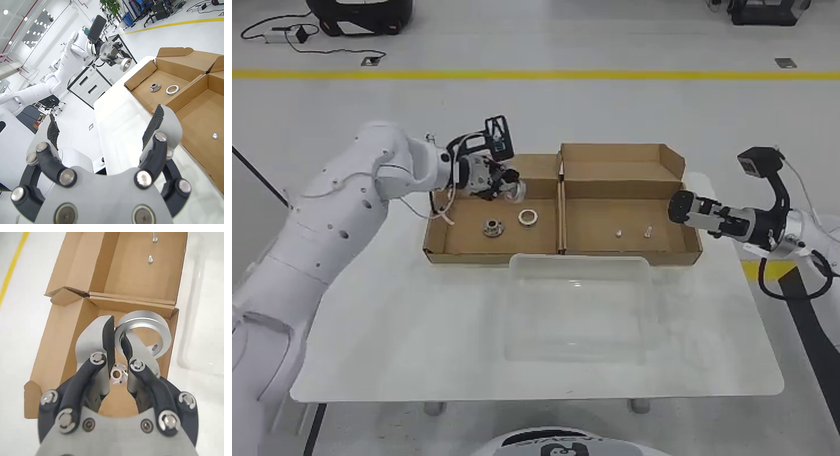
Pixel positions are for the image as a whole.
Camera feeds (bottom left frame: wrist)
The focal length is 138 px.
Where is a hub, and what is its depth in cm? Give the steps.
Position in the image: (117, 375)
Opposite edges: (119, 363), (119, 384)
Span in the image = 384 - 363 = 21 px
Actual span ≈ 5.2 cm
Depth = focal length * actual span / span in the image = 138 * 5.2 / 21 = 34.2 cm
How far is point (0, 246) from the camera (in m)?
1.726
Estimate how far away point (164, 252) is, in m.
0.383
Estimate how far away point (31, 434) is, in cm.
111.5
